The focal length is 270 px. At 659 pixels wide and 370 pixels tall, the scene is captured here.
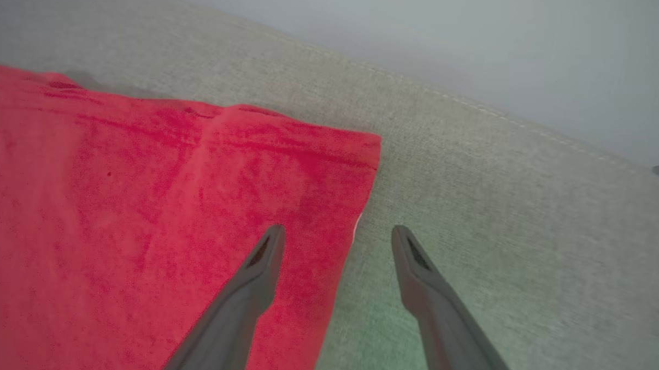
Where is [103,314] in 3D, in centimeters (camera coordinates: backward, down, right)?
(-13.9, 6.8, -11.8)

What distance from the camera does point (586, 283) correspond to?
128mm

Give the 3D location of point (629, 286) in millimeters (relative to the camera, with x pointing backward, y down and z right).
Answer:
(-136, 55, 162)

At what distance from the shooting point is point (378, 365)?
12.9 centimetres

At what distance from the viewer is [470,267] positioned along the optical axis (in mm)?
133

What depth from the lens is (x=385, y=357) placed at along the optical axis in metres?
0.129

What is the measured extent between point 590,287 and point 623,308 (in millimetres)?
31

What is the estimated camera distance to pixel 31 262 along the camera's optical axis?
0.149m

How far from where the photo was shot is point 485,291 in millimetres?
133

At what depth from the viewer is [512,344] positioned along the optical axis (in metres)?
0.130

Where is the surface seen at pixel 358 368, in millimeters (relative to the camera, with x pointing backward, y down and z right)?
(-129, 88, 14)

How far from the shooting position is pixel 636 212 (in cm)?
13.8

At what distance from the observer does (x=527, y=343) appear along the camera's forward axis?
0.130m

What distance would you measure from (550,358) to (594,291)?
0.133ft

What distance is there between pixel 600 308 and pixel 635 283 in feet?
0.101

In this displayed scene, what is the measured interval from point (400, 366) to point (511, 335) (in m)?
0.058
